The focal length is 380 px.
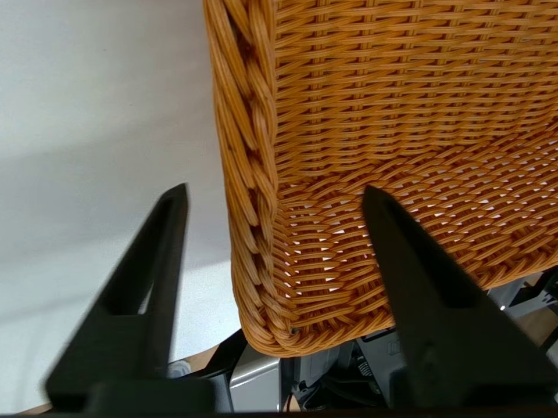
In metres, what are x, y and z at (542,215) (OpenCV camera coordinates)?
(0.145, 0.004, 0.217)

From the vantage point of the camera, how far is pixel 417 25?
0.184 meters

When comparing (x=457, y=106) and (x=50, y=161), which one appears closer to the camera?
(x=50, y=161)

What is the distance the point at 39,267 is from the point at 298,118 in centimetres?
15.5

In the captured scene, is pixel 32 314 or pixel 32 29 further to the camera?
pixel 32 314

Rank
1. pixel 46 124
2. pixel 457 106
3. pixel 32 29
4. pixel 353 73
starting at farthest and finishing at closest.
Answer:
pixel 457 106 → pixel 353 73 → pixel 46 124 → pixel 32 29

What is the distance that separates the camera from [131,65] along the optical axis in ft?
0.490

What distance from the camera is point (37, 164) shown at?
157 millimetres

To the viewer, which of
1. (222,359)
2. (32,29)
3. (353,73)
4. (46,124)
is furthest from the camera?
(222,359)

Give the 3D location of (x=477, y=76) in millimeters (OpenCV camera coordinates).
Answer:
(110, -74, 218)

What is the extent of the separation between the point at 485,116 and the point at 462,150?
0.075ft

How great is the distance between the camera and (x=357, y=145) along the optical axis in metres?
0.213

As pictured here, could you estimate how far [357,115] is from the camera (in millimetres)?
202

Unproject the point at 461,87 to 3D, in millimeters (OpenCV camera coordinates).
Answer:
(102, -68, 218)

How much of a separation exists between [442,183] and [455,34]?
0.079 metres

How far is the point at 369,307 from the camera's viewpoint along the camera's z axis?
0.175 m

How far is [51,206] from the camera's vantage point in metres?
0.171

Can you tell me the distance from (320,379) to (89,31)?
1.406ft

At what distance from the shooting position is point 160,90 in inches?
6.29

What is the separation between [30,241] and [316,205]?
0.147 meters

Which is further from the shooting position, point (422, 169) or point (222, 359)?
point (222, 359)

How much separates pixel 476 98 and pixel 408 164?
2.09 inches

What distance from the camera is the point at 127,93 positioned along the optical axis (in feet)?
0.508
